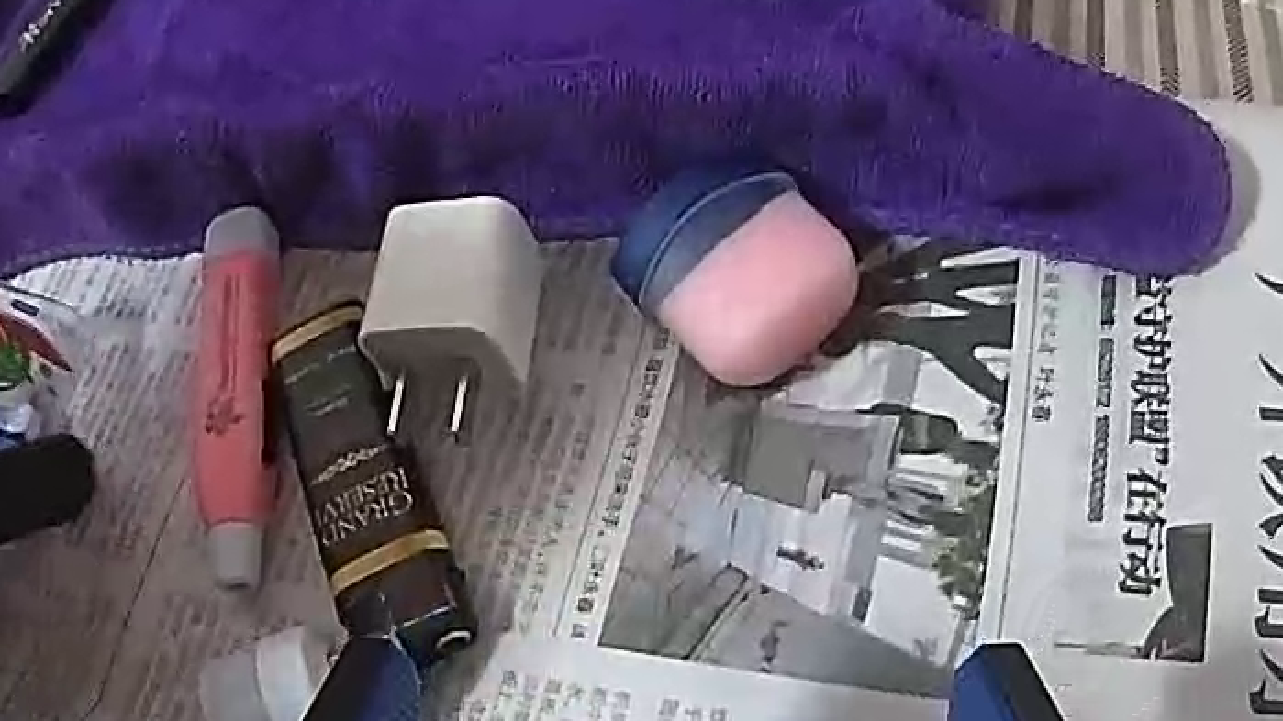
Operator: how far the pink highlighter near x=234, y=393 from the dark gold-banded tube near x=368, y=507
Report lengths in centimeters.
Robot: 4.2 cm
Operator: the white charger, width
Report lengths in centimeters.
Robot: 3.1 cm
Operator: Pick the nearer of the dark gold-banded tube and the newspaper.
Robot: the newspaper
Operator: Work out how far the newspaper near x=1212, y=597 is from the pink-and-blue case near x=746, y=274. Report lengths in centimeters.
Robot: 9.4 cm
